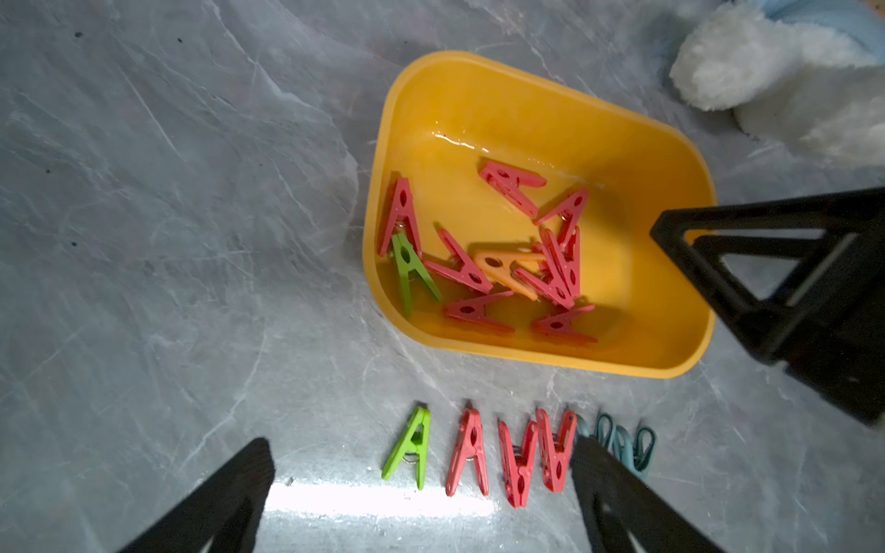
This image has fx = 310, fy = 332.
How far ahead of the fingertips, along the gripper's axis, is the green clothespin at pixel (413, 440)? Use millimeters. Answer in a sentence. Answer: The approach-axis offset between the TCP and the green clothespin at pixel (413, 440) is 85 mm.
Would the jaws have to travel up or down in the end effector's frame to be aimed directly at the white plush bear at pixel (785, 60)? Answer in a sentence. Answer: To aim directly at the white plush bear at pixel (785, 60), the end effector must shift, in its own frame, up.
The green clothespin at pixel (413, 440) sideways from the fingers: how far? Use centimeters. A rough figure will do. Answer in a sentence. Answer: The side-to-side move that centers the gripper on the green clothespin at pixel (413, 440) is 1 cm left.
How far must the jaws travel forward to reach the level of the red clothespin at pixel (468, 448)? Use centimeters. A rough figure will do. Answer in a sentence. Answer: Projected onto the approach axis, the distance from the fingertips to the red clothespin at pixel (468, 448) comes to 8 cm.
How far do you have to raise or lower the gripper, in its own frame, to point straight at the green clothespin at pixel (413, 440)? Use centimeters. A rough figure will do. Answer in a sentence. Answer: The up/down move of the end effector in its own frame that lines it up with the green clothespin at pixel (413, 440) is 11 cm down.
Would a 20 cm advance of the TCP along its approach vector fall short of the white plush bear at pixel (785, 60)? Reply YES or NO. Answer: YES
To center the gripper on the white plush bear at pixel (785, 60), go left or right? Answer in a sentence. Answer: The lateral correction needed for the white plush bear at pixel (785, 60) is to the right.
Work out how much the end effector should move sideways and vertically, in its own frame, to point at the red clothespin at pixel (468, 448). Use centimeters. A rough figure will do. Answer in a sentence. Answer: To line the gripper up with the red clothespin at pixel (468, 448) in its own frame, it should move 3 cm right and 11 cm down.
